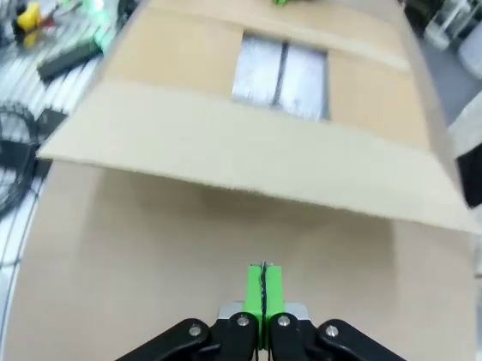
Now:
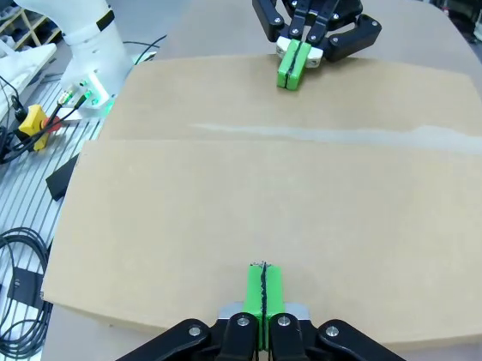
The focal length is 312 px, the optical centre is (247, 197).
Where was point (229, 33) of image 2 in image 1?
out of view
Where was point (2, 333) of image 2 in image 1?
out of view
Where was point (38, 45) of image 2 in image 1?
out of view
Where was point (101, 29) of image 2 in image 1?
out of view
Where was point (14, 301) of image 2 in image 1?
out of view
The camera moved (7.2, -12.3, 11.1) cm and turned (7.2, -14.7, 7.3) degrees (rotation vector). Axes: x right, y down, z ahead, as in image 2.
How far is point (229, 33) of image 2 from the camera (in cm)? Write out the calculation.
Same point in image 1: out of view, so can't triangulate
Estimated depth ≈ 48.8 cm
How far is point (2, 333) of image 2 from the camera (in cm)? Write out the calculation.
Same point in image 1: out of view, so can't triangulate
Estimated depth ≈ 38.1 cm
